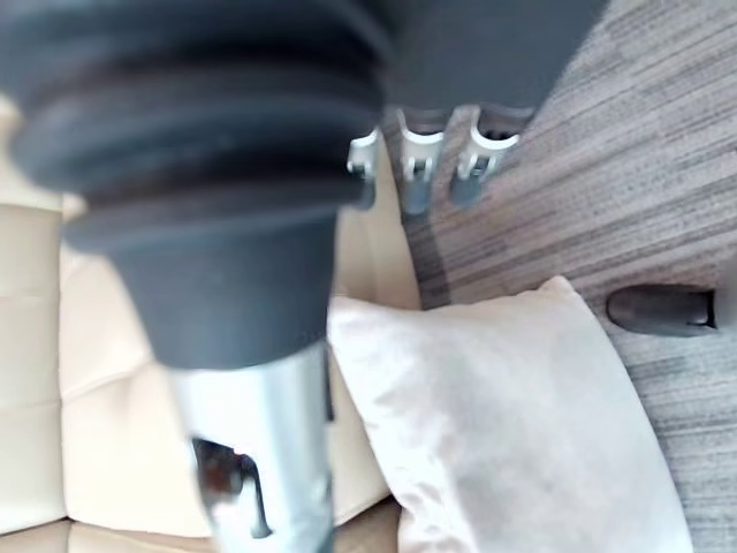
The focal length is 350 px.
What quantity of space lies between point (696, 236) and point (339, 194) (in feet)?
1.82

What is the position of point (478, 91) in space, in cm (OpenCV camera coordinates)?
(2.8, -4.6, 8.0)

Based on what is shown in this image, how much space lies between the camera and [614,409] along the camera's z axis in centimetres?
35.2

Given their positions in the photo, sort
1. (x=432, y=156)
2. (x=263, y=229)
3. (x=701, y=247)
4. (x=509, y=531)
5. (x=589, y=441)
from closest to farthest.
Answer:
(x=263, y=229)
(x=432, y=156)
(x=509, y=531)
(x=589, y=441)
(x=701, y=247)

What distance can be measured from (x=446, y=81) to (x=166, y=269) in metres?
0.07

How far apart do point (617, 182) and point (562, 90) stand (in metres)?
0.17

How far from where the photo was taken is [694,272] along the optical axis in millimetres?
419

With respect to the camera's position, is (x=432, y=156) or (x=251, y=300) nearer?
(x=251, y=300)

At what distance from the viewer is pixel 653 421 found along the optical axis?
42.5cm

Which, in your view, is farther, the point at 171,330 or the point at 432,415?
the point at 432,415

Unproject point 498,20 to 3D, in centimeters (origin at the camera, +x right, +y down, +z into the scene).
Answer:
(2.5, -4.8, 6.1)

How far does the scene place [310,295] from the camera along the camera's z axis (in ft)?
0.22

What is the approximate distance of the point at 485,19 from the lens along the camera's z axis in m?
0.06

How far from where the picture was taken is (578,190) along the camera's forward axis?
500 mm

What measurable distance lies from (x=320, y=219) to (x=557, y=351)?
0.35m

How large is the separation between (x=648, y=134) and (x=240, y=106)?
609 millimetres

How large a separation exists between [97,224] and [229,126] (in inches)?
1.07

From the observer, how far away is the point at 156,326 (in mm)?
68

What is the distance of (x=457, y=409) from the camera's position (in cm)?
25.8

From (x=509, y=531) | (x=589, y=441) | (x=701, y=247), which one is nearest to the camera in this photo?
(x=509, y=531)

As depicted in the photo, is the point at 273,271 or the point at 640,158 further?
the point at 640,158

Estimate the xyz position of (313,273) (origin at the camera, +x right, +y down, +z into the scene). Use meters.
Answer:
(-0.009, -0.003, 0.067)

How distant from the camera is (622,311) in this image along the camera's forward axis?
0.44 meters
